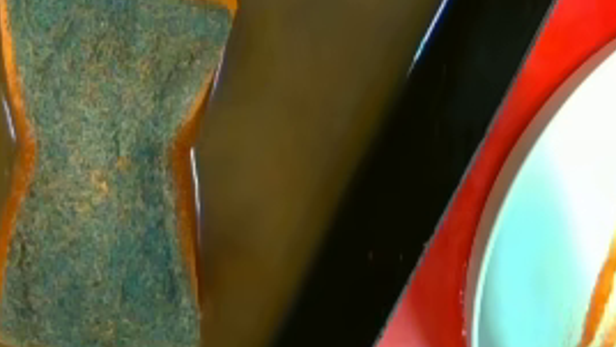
Prompt: Need depth of the sponge @ 104,164 from the camera. Report lengths in centimeters. Return JSON.
Response: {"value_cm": 16.4}

Prompt: What's the distance to the surface at 433,306 from the camera position? Report lengths in centimeters. Return JSON.
Response: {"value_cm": 23.8}

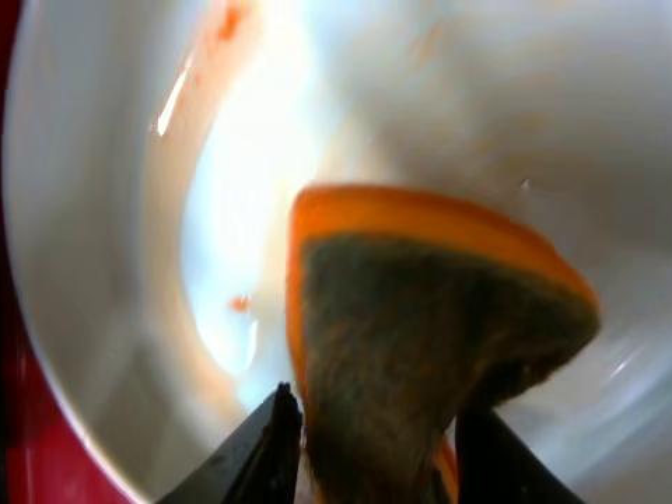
Prompt: Need depth of the sponge @ 416,322 from the camera. Report lengths in centimeters. Return JSON.
Response: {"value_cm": 9.2}

Prompt: What's the distance to the surface at 515,427 from the camera position? Report lengths in centimeters. Return JSON.
Response: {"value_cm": 11.7}

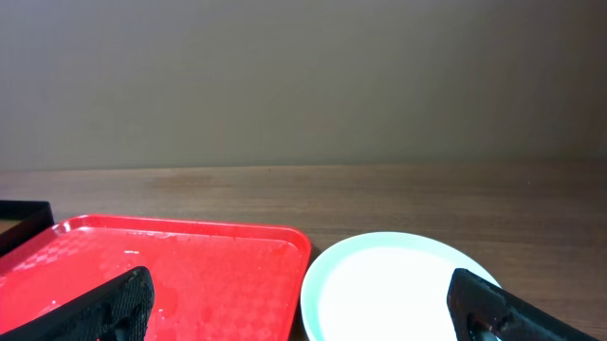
Prompt: Need depth of the tray @ 162,265 from the camera. Report lengths in centimeters. Return JSON.
Response: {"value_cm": 38.5}

Prompt: What's the distance to the surface at 591,298 from the camera position? Report lengths in centimeters. Return JSON.
Response: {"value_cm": 29.9}

